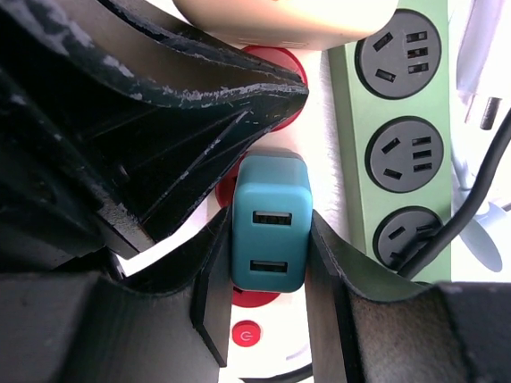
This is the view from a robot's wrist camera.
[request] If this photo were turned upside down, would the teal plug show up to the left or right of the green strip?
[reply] right
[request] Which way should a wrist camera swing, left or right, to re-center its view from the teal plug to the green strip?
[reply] right
